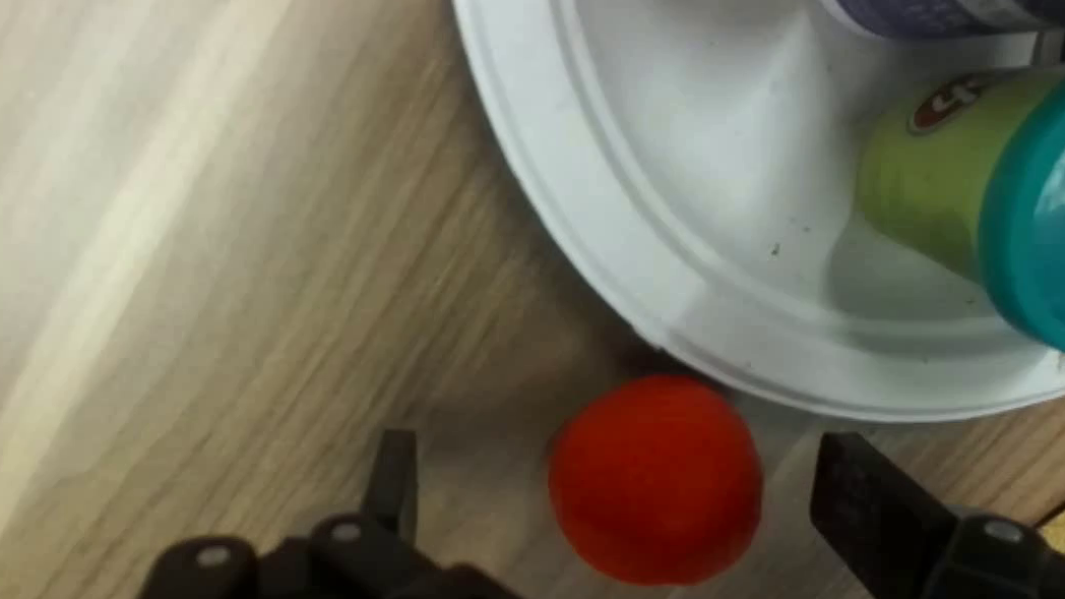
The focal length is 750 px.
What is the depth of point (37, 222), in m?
0.153
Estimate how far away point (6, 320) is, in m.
0.159
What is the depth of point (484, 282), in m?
0.166
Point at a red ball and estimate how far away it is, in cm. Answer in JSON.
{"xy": [658, 480], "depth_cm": 14.1}
